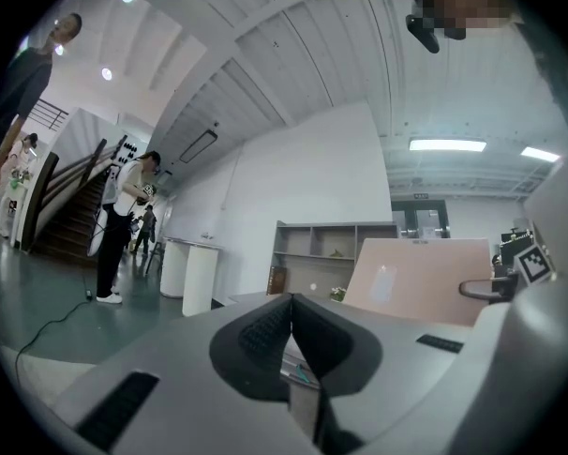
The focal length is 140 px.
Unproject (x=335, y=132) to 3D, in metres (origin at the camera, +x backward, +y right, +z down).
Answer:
(-1.277, 0.533, -1.002)

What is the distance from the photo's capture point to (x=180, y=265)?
5.214ft

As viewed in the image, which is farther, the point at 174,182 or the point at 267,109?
the point at 174,182

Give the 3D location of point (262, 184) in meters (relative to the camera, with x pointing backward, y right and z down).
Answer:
(-1.622, -0.250, -0.509)

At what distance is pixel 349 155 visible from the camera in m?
1.133

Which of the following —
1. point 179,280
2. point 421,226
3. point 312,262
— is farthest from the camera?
point 421,226

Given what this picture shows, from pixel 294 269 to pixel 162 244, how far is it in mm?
2594

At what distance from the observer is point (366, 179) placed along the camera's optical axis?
99.9 centimetres

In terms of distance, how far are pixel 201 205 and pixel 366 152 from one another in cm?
265.6

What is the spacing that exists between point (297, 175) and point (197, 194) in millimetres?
2358

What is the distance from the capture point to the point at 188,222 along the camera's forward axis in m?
2.562

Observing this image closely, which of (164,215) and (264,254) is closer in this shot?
(264,254)

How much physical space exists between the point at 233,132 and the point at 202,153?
1.021 m

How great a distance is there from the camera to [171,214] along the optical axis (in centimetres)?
350.1

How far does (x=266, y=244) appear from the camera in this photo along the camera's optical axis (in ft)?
4.448

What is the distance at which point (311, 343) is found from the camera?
79mm

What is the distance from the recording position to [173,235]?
294.8 cm

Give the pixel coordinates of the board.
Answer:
[424, 278]
